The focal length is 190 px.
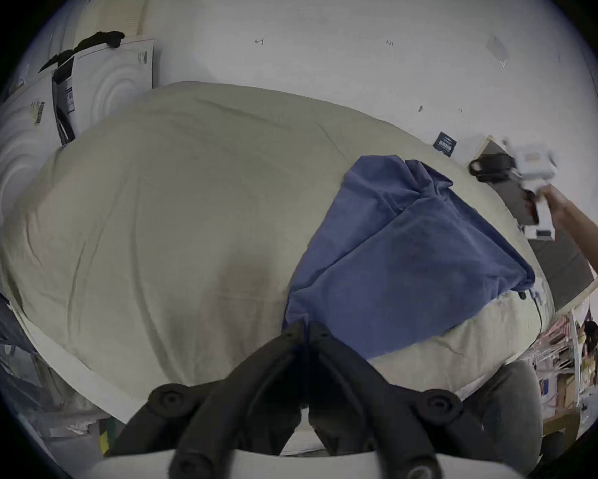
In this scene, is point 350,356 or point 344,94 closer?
point 350,356

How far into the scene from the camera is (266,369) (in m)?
0.065

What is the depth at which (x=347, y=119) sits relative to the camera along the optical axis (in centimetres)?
62.1

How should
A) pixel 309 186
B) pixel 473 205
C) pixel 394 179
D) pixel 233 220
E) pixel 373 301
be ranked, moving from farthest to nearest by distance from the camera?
pixel 473 205 → pixel 394 179 → pixel 309 186 → pixel 233 220 → pixel 373 301

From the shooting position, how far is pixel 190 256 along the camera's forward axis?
17.2 centimetres

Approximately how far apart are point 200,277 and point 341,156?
1.140ft

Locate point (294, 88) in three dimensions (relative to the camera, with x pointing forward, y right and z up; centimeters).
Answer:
(82.5, -3.6, 80.8)

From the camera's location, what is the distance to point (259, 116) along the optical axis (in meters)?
0.422

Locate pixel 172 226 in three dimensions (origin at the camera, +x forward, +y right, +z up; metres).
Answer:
(0.185, -0.142, 0.015)

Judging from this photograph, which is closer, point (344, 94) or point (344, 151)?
point (344, 151)

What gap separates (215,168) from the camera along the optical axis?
0.837ft

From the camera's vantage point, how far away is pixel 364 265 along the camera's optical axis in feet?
0.640

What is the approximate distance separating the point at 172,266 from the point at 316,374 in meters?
0.160

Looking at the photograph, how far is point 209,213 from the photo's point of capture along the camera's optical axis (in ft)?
0.678

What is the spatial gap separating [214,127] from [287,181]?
237mm

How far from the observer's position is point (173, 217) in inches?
7.59

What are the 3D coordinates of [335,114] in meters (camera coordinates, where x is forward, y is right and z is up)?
(0.637, 0.137, 0.490)

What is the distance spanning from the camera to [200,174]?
0.243m

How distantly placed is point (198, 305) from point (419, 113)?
4.436 feet

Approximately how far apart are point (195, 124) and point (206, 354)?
434mm

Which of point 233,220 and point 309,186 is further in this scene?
point 309,186

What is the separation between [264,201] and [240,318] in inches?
5.64

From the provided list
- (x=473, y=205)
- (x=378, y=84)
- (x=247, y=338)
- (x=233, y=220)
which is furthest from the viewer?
(x=378, y=84)
